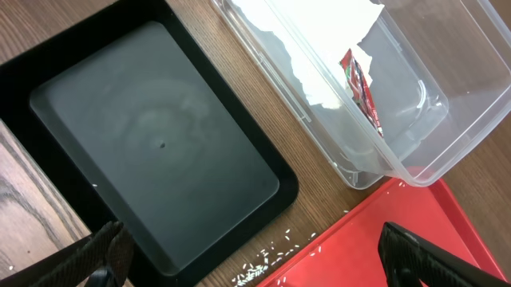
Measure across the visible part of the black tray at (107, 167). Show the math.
Actual size ≈ 29.1 cm
Edge pixels: (62, 32), (229, 254)
Size in pixels = √((229 - 62)² + (254 - 32)²) = 278 px
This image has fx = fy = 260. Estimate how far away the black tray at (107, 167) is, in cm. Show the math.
Distance = focal length × actual size / size in pixels = 260 × 29.1 / 278 = 27.2 cm
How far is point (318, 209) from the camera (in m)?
0.318
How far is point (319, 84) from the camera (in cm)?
30.1
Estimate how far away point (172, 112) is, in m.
0.294
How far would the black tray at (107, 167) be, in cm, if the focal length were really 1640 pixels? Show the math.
Distance = focal length × actual size / size in pixels = 1640 × 29.1 / 278 = 171.7 cm
